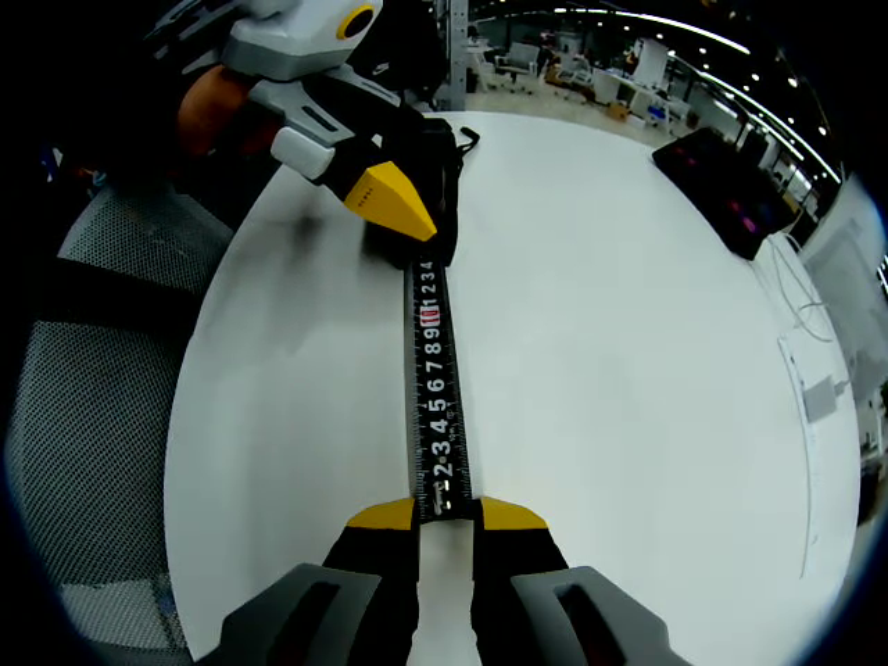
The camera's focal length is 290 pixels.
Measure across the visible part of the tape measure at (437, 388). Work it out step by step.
True size: about 2.0 cm
Endpoints: (412, 391), (458, 387)
Size in the image = sqrt((458 - 412)^2 + (391 - 387)^2) = 46 px
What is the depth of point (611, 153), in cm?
28.9
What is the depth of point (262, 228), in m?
0.231
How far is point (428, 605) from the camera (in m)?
0.102
